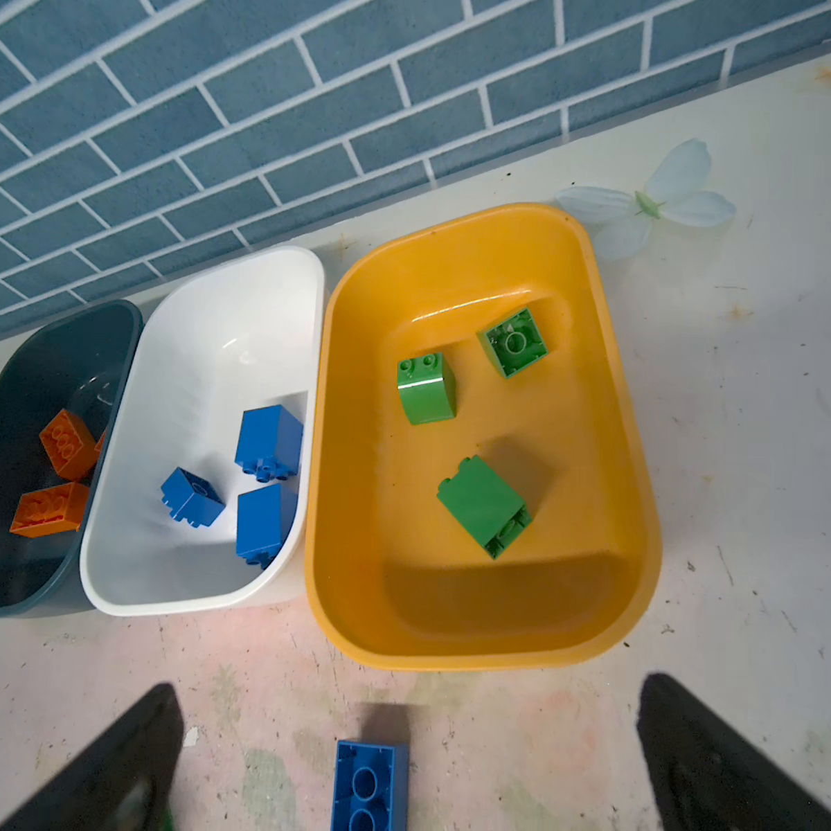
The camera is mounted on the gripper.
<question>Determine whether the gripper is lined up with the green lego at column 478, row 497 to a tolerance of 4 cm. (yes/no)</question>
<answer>No</answer>
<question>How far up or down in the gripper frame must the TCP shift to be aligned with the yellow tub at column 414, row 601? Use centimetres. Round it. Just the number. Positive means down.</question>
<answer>12</answer>
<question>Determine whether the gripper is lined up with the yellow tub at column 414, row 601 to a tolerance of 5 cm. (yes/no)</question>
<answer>No</answer>
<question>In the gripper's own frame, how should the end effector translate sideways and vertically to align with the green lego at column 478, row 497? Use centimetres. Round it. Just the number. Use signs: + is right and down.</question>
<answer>4, 6</answer>
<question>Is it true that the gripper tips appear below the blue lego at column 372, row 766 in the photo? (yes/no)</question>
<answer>No</answer>
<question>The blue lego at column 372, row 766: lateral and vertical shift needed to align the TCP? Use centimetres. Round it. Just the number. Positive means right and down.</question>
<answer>-1, 16</answer>
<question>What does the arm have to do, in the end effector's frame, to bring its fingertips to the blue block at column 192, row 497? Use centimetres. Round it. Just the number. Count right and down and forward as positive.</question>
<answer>-15, 10, 22</answer>
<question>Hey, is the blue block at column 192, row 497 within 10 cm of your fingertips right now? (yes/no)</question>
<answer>No</answer>
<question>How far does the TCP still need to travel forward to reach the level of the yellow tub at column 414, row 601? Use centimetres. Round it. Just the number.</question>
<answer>14</answer>
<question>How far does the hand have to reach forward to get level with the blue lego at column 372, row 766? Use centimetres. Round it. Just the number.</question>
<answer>8</answer>
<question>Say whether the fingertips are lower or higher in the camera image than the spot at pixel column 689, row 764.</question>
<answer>Higher</answer>
